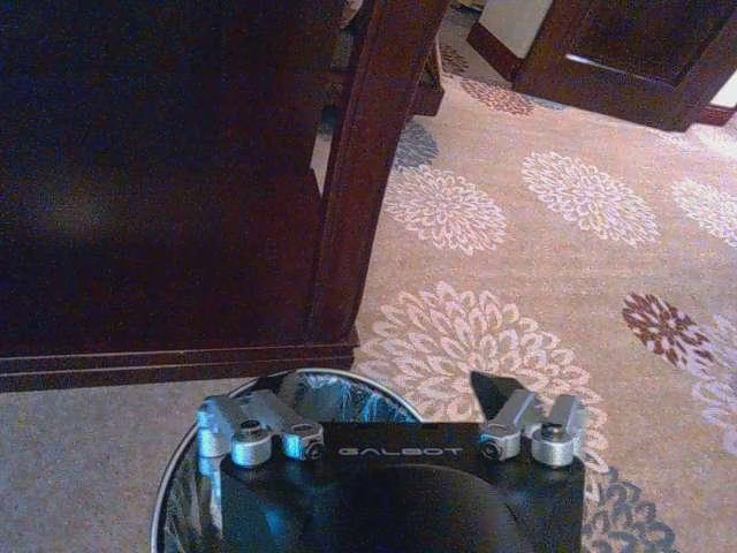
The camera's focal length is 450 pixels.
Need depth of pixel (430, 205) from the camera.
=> 109.4 cm
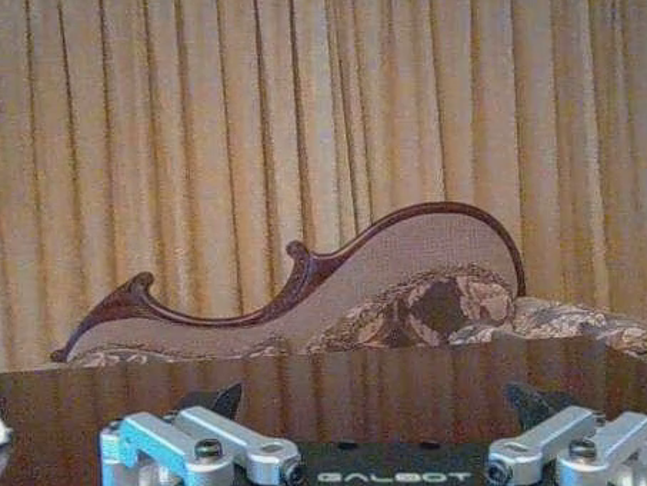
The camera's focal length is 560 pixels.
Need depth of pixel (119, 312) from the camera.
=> 202.4 cm
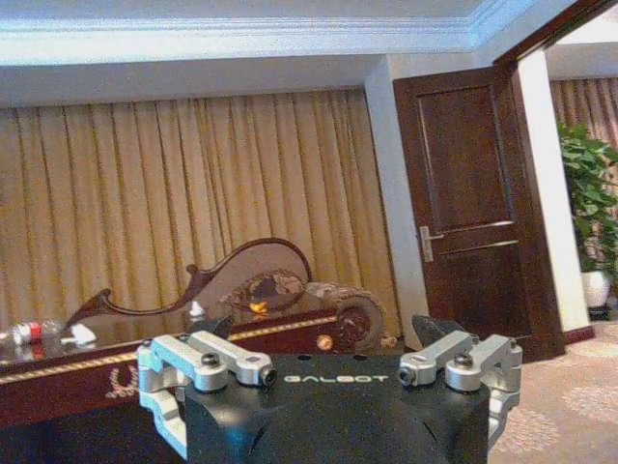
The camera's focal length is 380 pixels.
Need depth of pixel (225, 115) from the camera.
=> 323.7 cm
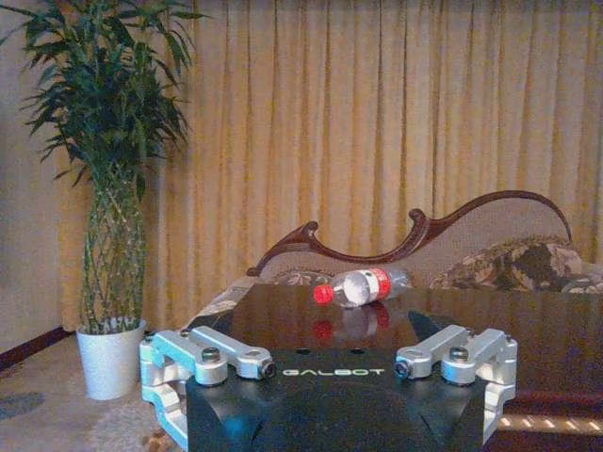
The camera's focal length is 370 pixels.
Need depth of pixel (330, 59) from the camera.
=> 244.3 cm
